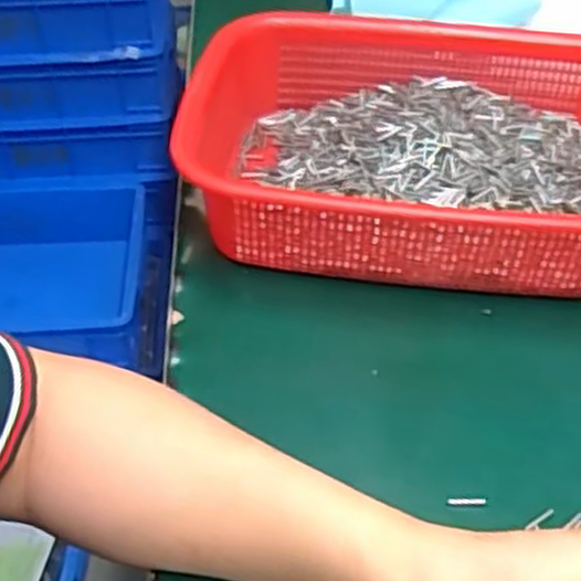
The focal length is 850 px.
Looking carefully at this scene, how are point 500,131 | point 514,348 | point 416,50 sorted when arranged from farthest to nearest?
point 416,50, point 500,131, point 514,348

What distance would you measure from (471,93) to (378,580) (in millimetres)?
394

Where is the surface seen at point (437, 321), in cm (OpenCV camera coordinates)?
(8.3, 1.8, 48.4)

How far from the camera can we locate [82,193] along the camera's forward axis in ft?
4.258

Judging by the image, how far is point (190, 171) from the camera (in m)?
0.457

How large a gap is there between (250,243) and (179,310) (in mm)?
57

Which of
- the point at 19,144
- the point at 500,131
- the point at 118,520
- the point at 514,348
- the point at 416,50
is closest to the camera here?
the point at 118,520

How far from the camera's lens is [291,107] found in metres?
0.620

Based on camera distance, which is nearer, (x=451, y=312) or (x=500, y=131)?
(x=451, y=312)

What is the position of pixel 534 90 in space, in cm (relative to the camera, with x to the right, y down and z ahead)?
(16.7, -13.7, 59.2)

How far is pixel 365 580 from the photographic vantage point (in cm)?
29.5

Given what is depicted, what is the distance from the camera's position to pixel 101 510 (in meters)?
0.352

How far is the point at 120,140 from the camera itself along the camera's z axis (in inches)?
49.48

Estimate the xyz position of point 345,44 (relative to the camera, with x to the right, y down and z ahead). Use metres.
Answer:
(0.038, -0.171, 0.601)

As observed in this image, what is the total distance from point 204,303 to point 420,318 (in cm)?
12.4

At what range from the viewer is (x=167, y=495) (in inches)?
13.34

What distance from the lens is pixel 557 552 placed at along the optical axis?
26.8 cm

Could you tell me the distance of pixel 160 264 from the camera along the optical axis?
4.461 feet

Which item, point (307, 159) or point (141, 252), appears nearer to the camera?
point (307, 159)

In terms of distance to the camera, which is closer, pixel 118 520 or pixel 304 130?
pixel 118 520

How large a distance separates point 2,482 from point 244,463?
0.110 meters

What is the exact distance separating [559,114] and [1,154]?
90.8 centimetres

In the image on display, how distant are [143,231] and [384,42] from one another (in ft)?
2.617
